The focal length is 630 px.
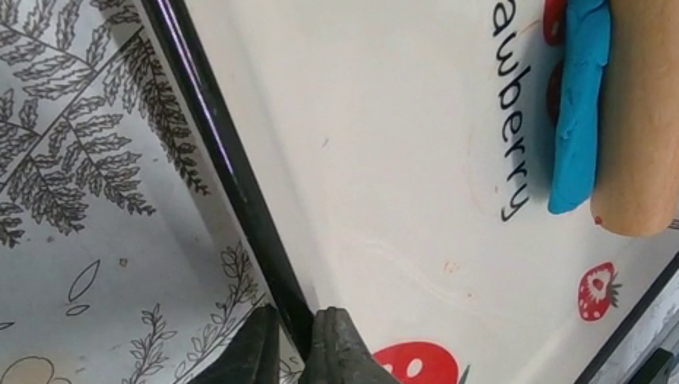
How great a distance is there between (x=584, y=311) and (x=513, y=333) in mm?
70

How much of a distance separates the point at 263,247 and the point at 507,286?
0.440 ft

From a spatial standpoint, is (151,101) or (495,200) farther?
(495,200)

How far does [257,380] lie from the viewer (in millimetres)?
92

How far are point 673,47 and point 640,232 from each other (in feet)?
0.244

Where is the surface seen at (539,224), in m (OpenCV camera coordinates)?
(0.076, 0.013, 0.241)

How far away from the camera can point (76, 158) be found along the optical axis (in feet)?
0.358

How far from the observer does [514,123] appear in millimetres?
205

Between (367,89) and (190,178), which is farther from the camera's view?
(367,89)

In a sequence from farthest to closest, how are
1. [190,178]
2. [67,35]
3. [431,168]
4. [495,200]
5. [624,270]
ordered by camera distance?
1. [624,270]
2. [495,200]
3. [431,168]
4. [190,178]
5. [67,35]

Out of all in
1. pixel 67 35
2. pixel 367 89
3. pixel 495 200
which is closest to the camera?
pixel 67 35

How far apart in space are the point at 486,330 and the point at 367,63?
13.2 cm

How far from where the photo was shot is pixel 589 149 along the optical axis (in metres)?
0.218

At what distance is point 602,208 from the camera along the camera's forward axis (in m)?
0.240

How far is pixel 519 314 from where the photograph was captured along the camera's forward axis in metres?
0.256

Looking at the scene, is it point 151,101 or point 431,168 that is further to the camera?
point 431,168

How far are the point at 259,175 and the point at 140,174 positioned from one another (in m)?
0.028

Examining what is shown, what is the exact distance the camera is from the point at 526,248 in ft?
0.788

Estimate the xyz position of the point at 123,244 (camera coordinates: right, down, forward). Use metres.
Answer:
(-0.042, 0.010, 0.120)

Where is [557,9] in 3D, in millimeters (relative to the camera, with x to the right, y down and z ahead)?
(67, -56, 201)

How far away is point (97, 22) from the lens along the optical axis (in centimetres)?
10.5

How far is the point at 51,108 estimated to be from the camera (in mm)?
104

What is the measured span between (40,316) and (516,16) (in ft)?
0.488
